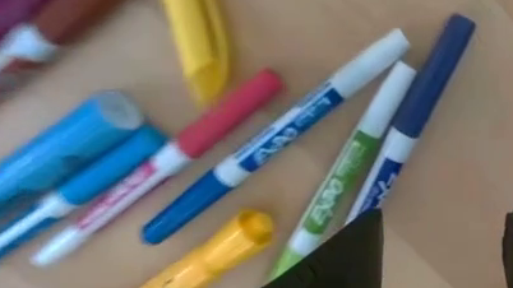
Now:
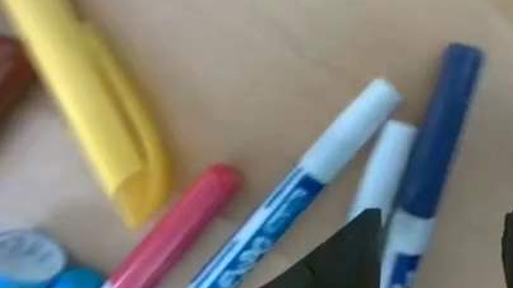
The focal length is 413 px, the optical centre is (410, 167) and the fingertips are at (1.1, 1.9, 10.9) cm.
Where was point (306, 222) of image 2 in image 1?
[325, 124]
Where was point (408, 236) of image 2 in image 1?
[396, 147]
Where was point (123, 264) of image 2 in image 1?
[185, 131]
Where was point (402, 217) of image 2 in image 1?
[394, 133]
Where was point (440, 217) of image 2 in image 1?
[423, 138]
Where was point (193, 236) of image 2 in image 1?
[241, 119]
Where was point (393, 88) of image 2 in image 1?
[406, 39]
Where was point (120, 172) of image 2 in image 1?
[198, 61]
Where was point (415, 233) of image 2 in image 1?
[402, 147]
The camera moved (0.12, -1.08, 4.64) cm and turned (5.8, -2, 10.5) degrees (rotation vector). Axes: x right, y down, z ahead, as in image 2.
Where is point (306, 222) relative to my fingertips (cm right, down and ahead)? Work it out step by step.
Same point in image 1: (325, 124)
Lens distortion: small
With the camera's turn undone = (325, 124) rotated by (-5.8, 2, -10.5) degrees = (338, 181)
Disparity in y = 181 - 222 = -41 px
Pixels from centre = 181 - 167 = 14 px
Depth = (focal length * move down - pixels from centre * move ahead) / disparity = (413 * (-1.08) - 14 * 4.64) / (-41) = (-446.04 - 64.96) / (-41) = -511 / (-41) = 12.5 cm
Right of the camera = (x - centre x) * depth / focal length = (306 - 410) * 12.5 / 413 = -3.1 cm
Down from the camera = (y - centre y) * depth / focal length = (222 - 167) * 12.5 / 413 = 1.7 cm
From the fingertips = (right, down, depth) - fingertips = (-3.1, 1.7, 12.5) - (1.1, 1.9, 10.9) = (-4.2, -0.2, 1.6) cm
Would the fingertips close on that exact spot? no
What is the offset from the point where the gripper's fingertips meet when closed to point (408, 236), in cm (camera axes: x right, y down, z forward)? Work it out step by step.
Same point in image 1: (396, 147)
Lens distortion: small
With the camera's turn undone = (396, 147) rotated by (-5.8, 2, -10.5) degrees = (411, 190)
Disparity in y = 190 - 236 = -46 px
Pixels from centre = 190 - 167 = 23 px
Depth = (focal length * move down - pixels from centre * move ahead) / disparity = (413 * (-1.08) - 23 * 4.64) / (-46) = (-446.04 - 106.72) / (-46) = -552.76 / (-46) = 12.0 cm
Right of the camera = (x - centre x) * depth / focal length = (408 - 410) * 12.0 / 413 = -0.1 cm
Down from the camera = (y - centre y) * depth / focal length = (236 - 167) * 12.0 / 413 = 2.0 cm
From the fingertips = (right, down, depth) - fingertips = (-0.1, 2.0, 12.0) - (1.1, 1.9, 10.9) = (-1.2, 0.1, 1.1) cm
Would the fingertips close on that exact spot? maybe
